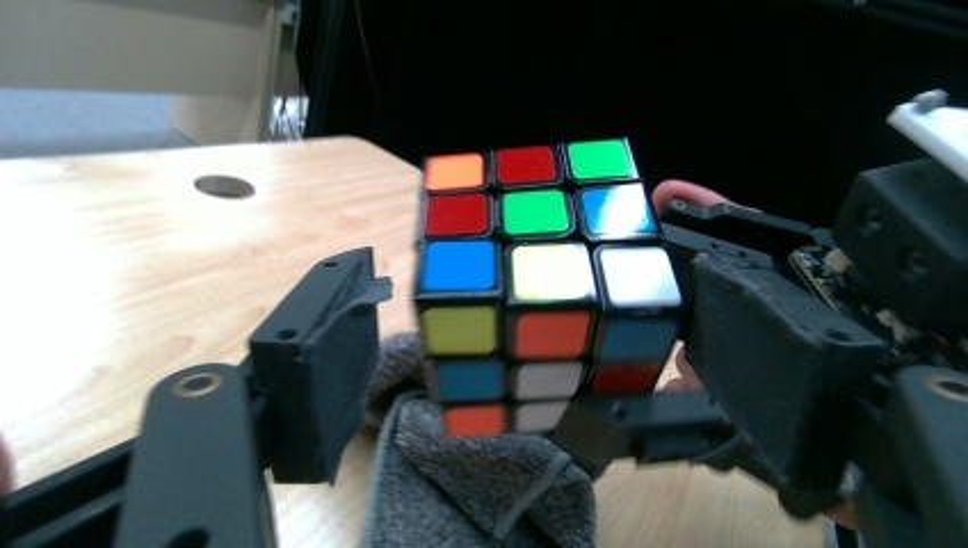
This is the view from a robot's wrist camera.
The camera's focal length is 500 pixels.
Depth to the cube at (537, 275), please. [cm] 11.1 centimetres
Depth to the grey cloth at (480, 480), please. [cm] 20.3 centimetres
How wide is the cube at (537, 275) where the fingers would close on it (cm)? 5.8 centimetres
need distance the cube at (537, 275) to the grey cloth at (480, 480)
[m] 0.126 metres
